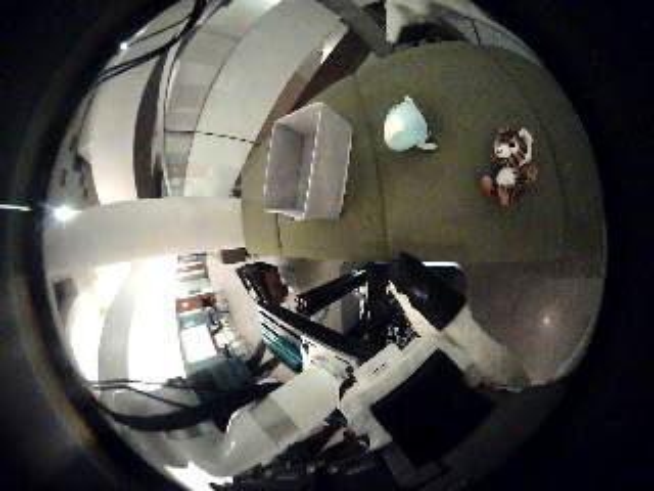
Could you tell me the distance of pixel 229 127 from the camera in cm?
264.8

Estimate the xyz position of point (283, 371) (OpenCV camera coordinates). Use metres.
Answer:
(-0.753, 2.350, 2.233)

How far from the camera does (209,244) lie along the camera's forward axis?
1.165 metres

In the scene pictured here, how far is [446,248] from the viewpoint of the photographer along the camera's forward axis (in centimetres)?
32.4

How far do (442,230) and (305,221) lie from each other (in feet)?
1.658

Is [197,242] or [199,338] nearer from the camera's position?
[197,242]

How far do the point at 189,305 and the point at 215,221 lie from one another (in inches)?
255.52

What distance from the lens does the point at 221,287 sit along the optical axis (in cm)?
492.2

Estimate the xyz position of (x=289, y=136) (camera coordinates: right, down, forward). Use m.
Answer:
(-0.137, -0.412, 0.518)

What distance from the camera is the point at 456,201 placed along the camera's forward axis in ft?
0.963

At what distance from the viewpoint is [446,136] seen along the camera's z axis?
274 mm

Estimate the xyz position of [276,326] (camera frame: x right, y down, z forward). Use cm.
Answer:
(-12.7, 22.4, 37.1)

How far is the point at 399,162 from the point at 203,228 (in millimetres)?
1417

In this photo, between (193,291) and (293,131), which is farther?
(193,291)

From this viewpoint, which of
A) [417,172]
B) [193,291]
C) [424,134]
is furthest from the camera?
[193,291]

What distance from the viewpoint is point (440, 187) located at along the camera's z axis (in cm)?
31.5

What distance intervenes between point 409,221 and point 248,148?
4.549 metres

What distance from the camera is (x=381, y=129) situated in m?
0.394

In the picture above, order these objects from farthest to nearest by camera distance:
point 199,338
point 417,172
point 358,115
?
point 199,338, point 358,115, point 417,172

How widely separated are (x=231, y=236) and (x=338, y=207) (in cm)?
120.8

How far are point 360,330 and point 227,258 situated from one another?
213.0 centimetres

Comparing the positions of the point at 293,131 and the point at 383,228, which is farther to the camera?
the point at 293,131

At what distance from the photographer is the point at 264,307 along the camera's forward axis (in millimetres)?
418
